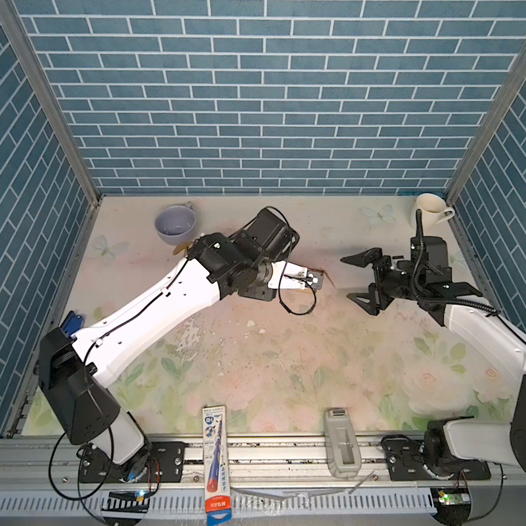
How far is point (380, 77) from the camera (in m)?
0.963
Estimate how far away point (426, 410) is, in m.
0.821
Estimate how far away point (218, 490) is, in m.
0.706
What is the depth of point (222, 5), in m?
0.832
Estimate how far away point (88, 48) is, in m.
0.909
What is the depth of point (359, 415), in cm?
81.3
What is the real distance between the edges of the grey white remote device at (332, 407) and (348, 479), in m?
0.129
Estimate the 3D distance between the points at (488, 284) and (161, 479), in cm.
98.3
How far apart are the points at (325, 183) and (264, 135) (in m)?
0.280
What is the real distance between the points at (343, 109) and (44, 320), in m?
0.990
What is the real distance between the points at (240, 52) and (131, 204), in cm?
60.8
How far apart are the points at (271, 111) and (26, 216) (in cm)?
68.3
